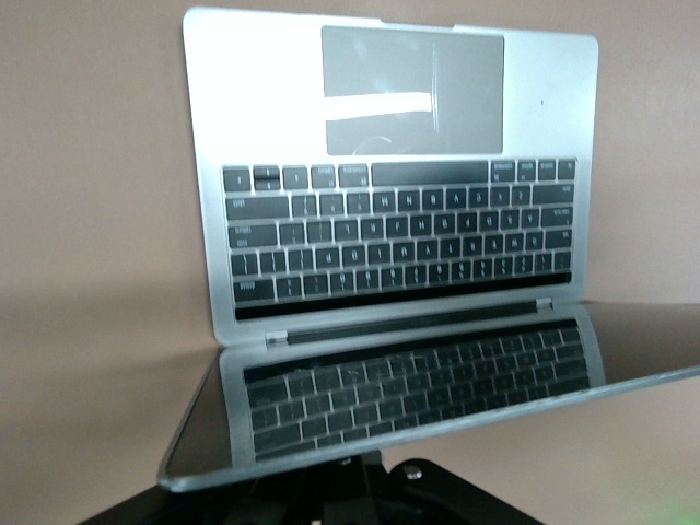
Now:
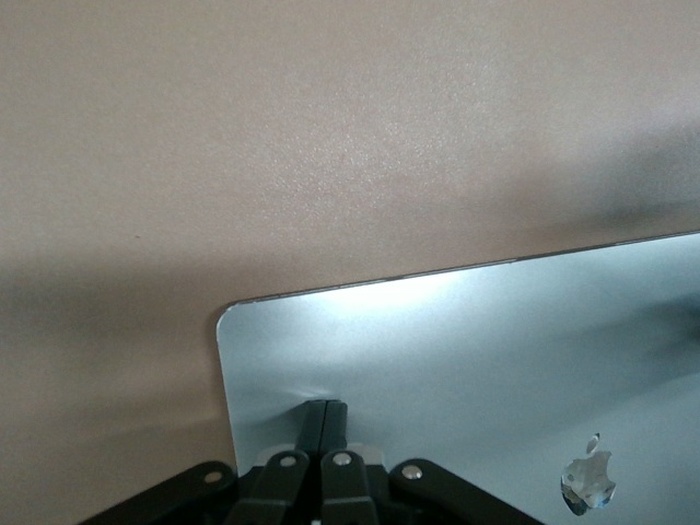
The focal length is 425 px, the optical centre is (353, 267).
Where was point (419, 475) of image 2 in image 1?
on the gripper
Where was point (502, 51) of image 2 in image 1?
out of view
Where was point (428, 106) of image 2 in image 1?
out of view
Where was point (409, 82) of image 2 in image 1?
out of view
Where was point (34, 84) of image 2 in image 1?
out of view
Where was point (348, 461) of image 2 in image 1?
on the gripper
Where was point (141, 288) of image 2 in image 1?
out of view
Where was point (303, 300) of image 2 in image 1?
[239, 18]
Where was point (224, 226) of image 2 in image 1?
out of view
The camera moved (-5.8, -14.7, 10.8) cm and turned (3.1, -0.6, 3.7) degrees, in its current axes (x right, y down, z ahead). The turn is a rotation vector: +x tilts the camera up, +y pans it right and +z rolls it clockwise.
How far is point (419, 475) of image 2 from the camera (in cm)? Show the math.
Match in image 1: it moves with the camera, so can't triangulate
Depth by eye: about 10.7 cm
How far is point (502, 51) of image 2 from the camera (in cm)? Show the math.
Match in image 1: out of view, so can't triangulate
Depth by eye: about 17.7 cm
